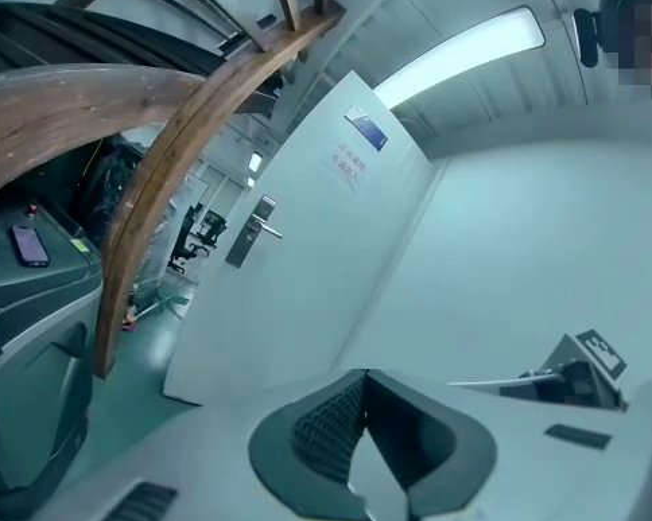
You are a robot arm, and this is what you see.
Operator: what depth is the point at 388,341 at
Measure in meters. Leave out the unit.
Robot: 1.018
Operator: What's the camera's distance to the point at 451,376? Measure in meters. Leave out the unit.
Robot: 0.685
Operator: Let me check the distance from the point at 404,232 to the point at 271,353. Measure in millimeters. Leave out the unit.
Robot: 1108
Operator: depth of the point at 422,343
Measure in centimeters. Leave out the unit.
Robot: 86.3
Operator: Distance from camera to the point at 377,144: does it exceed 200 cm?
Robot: No
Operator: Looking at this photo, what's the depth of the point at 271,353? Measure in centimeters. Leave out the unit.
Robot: 105.9
